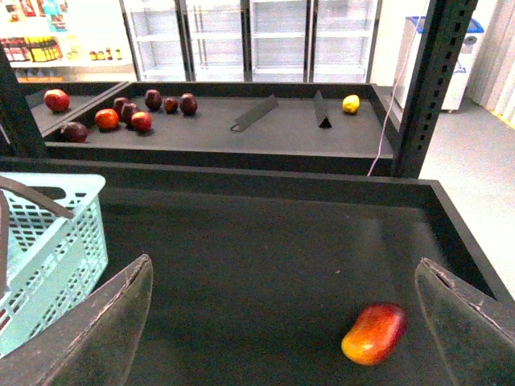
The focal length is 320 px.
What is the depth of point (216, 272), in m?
0.621
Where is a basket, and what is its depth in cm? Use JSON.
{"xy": [58, 253], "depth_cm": 46.1}
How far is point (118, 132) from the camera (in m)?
1.220
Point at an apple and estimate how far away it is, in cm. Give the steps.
Pixel: (56, 98)
Edges: (56, 89), (56, 112)
Apparent size = 112 − 89 = 23 px
Real size ≈ 10.1 cm
Depth = focal length × real size ÷ apparent size = 320 × 10.1 ÷ 23 = 140.5 cm
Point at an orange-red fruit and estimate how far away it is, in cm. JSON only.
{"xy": [372, 338], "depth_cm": 44.5}
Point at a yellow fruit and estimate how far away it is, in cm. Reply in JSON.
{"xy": [351, 102], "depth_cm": 130.3}
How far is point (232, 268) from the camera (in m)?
0.629
